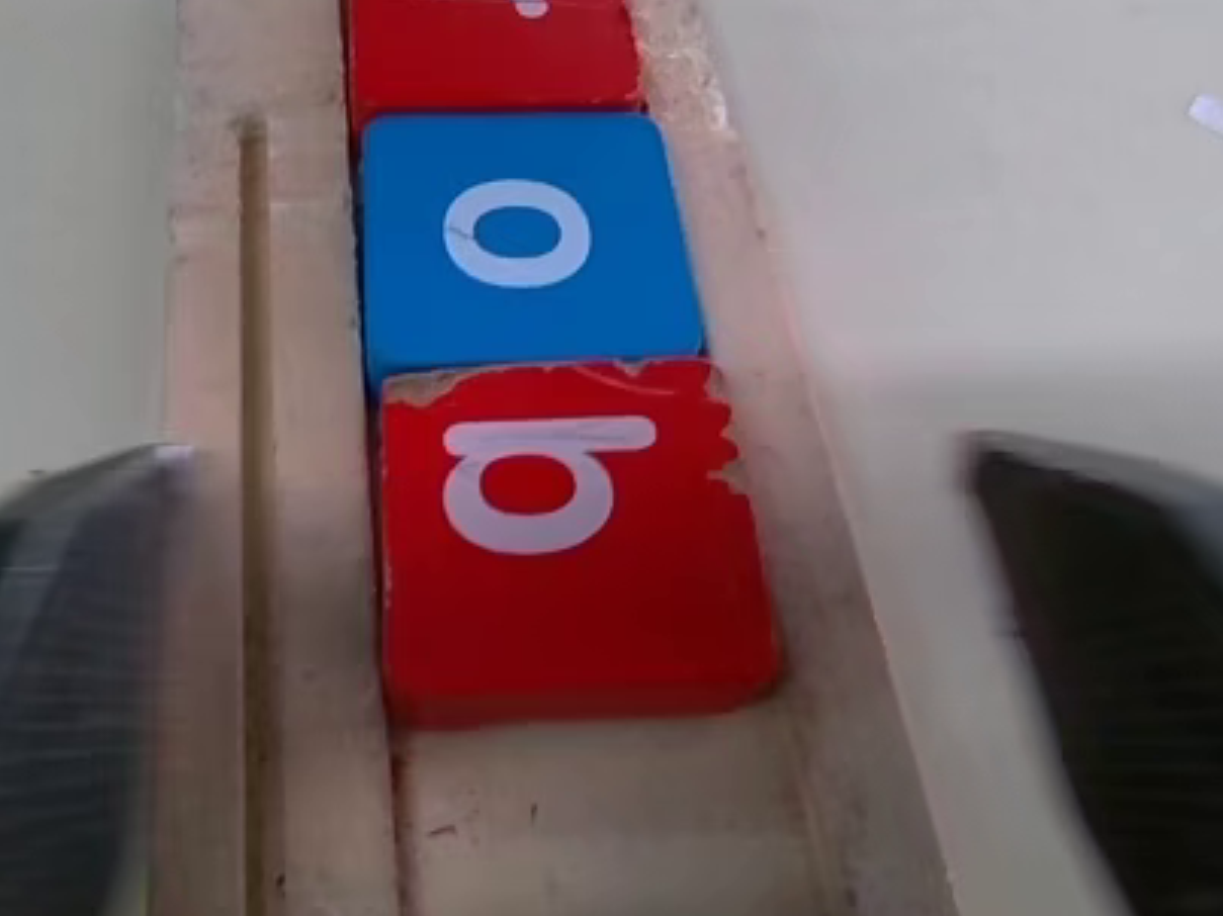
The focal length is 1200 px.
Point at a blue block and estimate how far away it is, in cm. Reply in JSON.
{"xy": [523, 232], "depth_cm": 11.7}
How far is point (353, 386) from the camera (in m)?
0.11
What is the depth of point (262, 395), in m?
0.11
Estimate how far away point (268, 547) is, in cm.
10.6
